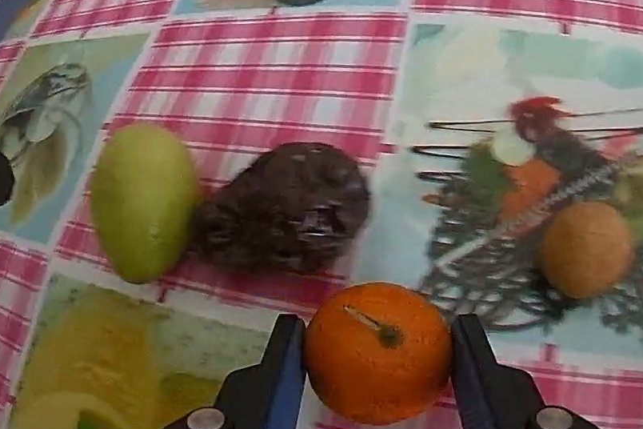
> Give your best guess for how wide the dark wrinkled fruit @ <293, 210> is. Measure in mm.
35
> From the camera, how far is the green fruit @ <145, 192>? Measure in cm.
13.6
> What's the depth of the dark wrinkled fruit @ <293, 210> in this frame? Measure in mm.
128
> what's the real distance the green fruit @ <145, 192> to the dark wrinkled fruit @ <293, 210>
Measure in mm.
48
